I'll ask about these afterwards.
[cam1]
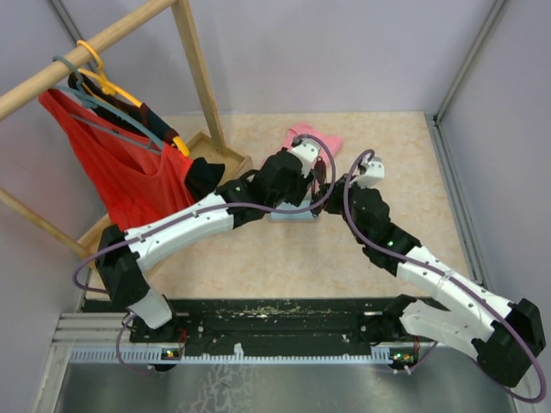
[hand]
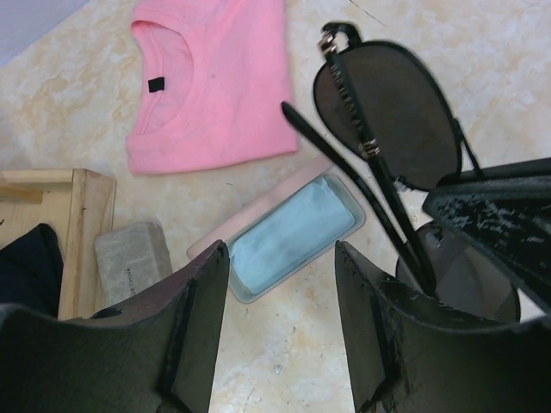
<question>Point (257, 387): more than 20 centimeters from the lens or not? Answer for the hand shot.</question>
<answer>yep</answer>
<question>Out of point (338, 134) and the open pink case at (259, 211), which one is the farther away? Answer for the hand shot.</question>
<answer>the open pink case at (259, 211)</answer>
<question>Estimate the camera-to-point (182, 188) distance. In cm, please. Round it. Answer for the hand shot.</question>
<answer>40 centimeters</answer>
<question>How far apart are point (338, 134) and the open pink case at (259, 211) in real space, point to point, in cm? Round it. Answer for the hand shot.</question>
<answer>16 centimeters</answer>
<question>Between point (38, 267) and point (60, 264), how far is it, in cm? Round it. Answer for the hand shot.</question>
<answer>2 centimeters</answer>
